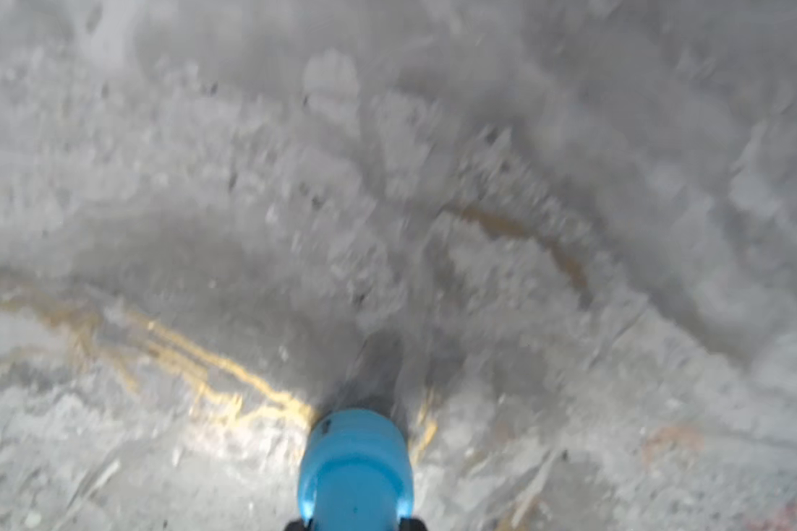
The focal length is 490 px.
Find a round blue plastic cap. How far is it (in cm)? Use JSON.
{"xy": [354, 473], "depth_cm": 9.7}
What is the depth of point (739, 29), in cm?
9.2
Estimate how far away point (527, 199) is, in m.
0.101
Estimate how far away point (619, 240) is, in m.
0.103
